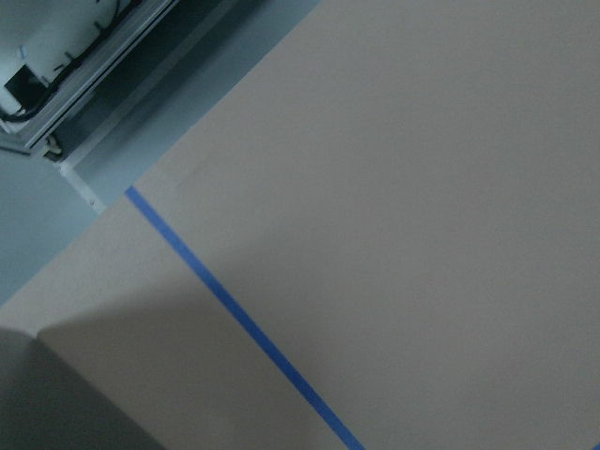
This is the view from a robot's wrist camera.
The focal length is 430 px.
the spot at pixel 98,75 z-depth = 124.9 cm
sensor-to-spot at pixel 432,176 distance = 33.9 cm
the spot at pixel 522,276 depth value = 33.2 cm
